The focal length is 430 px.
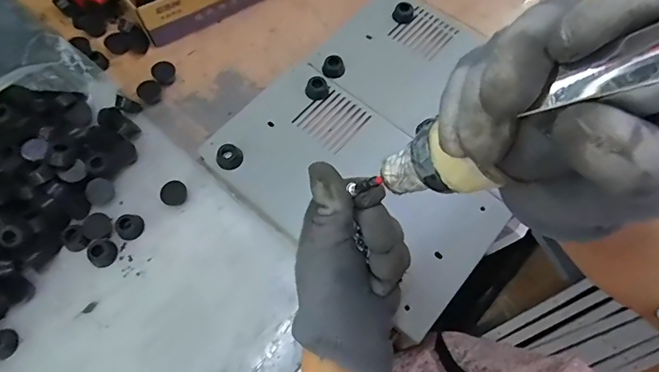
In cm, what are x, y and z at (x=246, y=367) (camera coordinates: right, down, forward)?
(-7.1, 15.4, 36.4)

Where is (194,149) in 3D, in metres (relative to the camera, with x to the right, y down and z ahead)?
(-0.139, -0.037, 0.439)

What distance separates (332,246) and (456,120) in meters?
0.129

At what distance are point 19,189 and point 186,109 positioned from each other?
16.8 centimetres

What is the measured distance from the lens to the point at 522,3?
1.736ft

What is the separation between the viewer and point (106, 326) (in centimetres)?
37.5

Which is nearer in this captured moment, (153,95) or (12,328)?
(12,328)

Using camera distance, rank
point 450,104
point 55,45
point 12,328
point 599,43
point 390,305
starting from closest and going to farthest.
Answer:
point 599,43 < point 450,104 < point 390,305 < point 12,328 < point 55,45

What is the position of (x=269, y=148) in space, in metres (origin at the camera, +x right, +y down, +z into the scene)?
(-0.060, -0.038, 0.426)

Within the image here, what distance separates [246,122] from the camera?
434 mm

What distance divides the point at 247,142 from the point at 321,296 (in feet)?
0.693

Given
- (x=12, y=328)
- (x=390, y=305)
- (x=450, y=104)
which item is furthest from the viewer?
(x=12, y=328)

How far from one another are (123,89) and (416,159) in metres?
0.372

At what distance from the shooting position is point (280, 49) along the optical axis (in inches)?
19.37

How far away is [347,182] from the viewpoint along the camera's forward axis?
29.1cm

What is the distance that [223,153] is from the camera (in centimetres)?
41.3

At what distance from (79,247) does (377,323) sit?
0.957 feet

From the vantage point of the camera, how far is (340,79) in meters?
0.458

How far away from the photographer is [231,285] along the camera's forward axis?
1.280 feet

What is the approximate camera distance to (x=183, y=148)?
1.441 feet

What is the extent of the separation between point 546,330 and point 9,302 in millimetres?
655

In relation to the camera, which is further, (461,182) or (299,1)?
(299,1)
